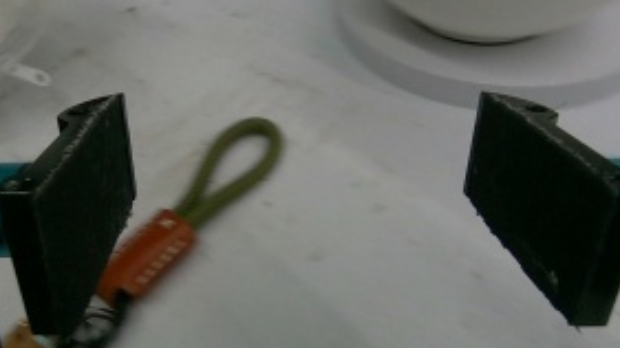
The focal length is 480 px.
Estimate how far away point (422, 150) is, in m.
0.209
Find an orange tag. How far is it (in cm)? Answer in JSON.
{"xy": [151, 254], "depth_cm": 17.4}
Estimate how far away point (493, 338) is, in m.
0.152
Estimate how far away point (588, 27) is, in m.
0.235
